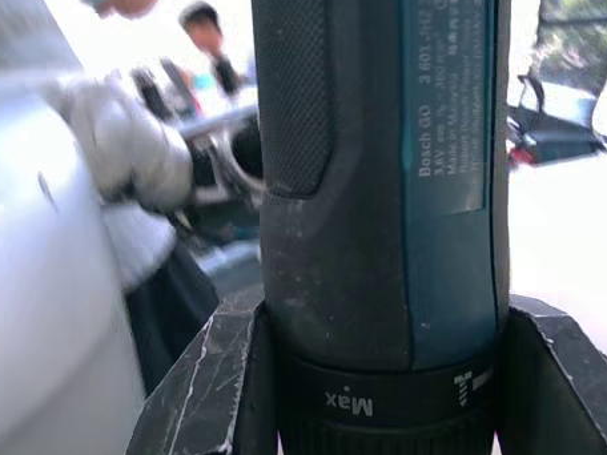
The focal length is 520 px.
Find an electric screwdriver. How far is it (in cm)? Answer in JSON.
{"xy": [381, 21], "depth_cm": 6.0}
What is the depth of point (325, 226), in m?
0.07
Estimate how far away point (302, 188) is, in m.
0.07
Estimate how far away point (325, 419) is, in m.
0.08
